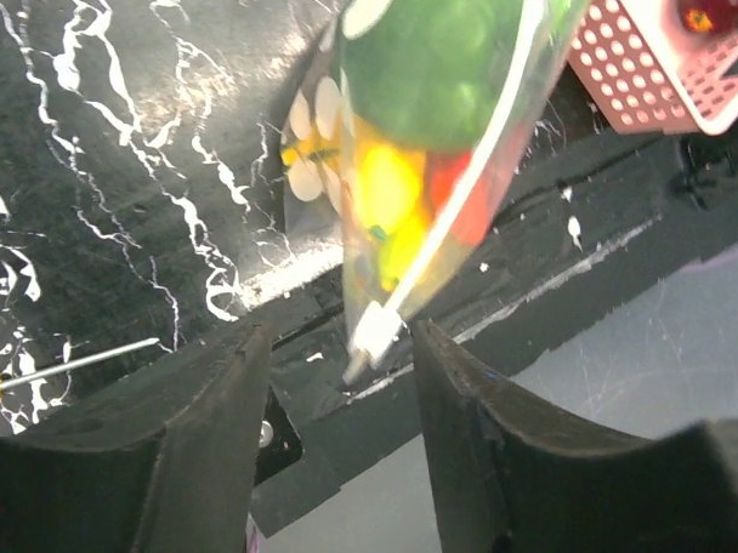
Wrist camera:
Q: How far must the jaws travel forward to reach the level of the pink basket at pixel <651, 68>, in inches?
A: 9.7 inches
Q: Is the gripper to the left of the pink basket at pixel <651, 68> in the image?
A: yes
